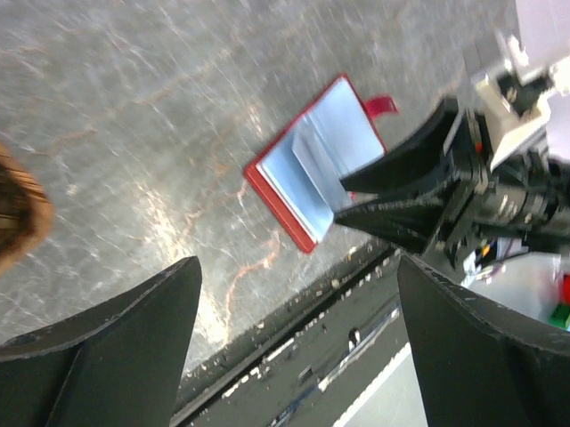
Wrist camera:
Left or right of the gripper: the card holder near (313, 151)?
Right
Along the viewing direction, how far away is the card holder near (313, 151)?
~362 millimeters
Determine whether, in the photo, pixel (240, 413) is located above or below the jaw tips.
Below
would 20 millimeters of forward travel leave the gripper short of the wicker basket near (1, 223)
Yes
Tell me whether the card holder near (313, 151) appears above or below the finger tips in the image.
Above
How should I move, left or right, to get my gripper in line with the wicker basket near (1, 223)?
Left
